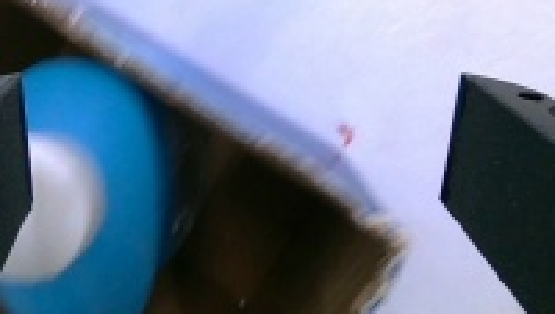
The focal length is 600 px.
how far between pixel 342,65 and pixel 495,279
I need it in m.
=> 0.135 metres.
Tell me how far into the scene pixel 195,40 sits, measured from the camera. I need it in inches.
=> 12.5 inches.
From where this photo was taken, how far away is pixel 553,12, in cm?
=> 31.9 centimetres.
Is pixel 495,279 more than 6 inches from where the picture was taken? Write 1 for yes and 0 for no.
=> 1
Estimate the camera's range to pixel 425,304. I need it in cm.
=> 33.8 centimetres.
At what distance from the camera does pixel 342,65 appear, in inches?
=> 12.6 inches.
